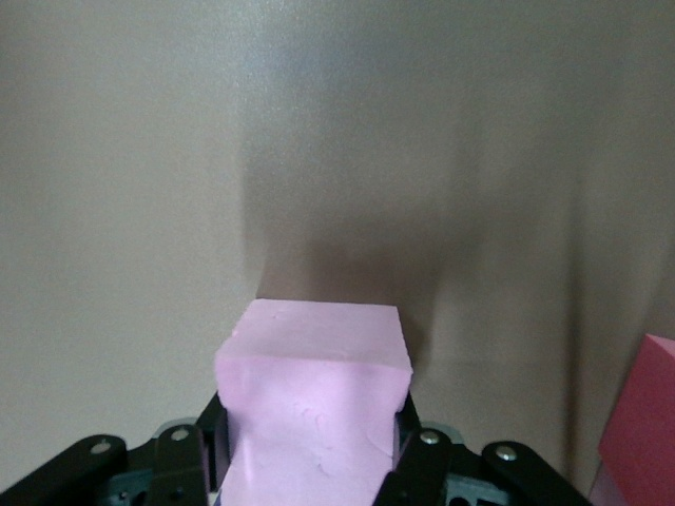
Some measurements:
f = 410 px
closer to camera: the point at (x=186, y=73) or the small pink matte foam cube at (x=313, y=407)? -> the small pink matte foam cube at (x=313, y=407)
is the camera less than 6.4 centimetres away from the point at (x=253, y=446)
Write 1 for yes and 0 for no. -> 0
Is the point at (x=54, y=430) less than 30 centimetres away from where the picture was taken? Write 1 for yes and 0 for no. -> 1
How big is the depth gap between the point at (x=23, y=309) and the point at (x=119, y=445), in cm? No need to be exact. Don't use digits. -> eight centimetres
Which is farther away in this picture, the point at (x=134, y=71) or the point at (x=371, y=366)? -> the point at (x=134, y=71)
